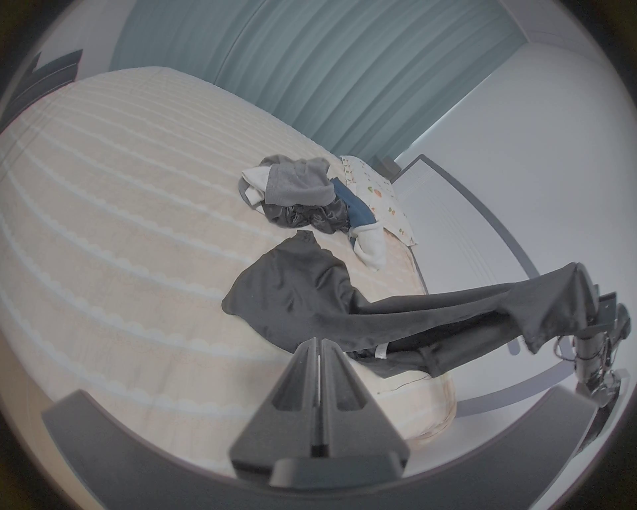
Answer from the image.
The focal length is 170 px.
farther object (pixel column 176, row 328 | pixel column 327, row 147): pixel column 327, row 147
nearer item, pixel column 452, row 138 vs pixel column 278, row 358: pixel column 278, row 358
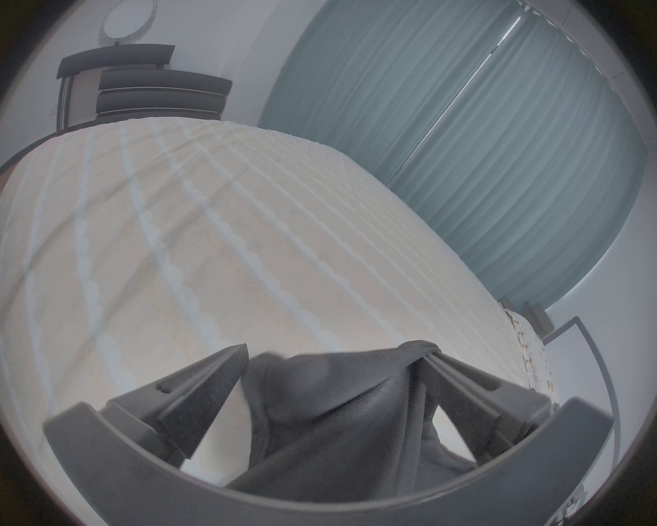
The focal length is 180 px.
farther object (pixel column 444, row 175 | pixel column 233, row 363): pixel column 444, row 175
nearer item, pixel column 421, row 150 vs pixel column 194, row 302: pixel column 194, row 302
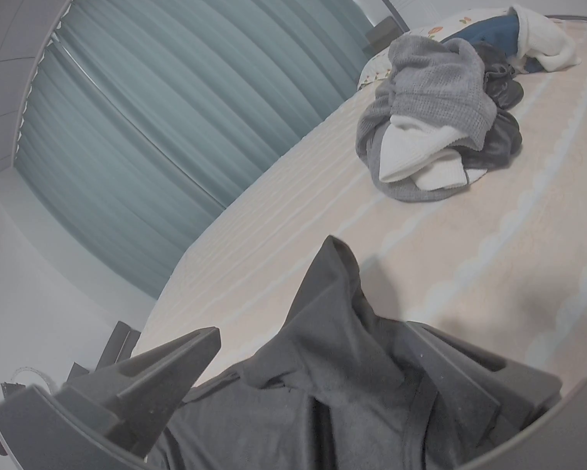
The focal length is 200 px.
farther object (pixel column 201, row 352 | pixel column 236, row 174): pixel column 236, row 174
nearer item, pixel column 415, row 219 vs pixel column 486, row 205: pixel column 486, row 205
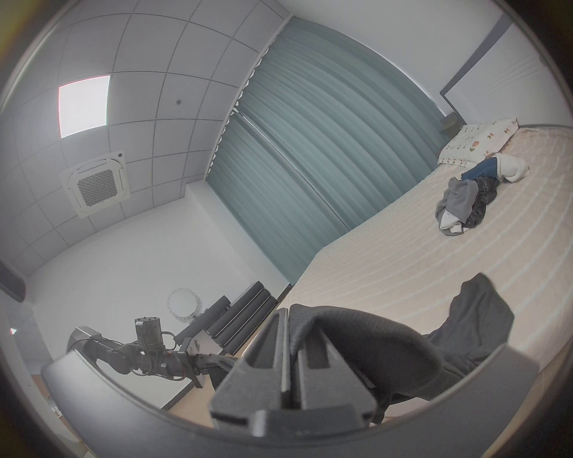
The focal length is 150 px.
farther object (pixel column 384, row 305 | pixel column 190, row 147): pixel column 190, row 147
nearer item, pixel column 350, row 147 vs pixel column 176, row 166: pixel column 350, row 147
